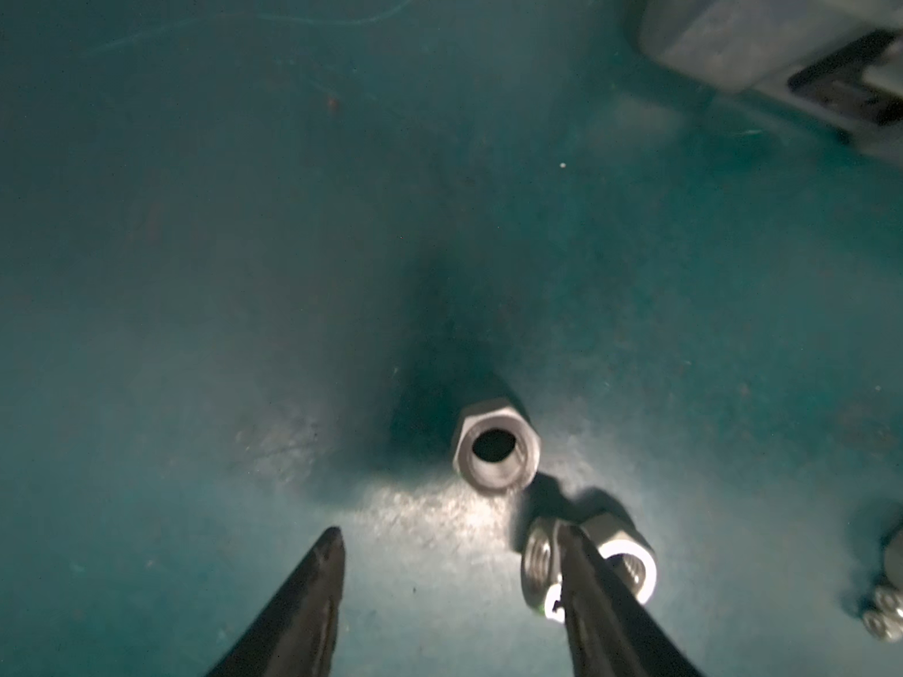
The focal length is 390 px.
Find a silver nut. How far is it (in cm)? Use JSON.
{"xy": [496, 443], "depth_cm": 11.9}
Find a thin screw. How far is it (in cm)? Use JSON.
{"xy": [888, 630], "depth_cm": 13.1}
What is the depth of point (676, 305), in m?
0.12
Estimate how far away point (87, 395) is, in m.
0.11
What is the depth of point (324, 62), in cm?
10.4
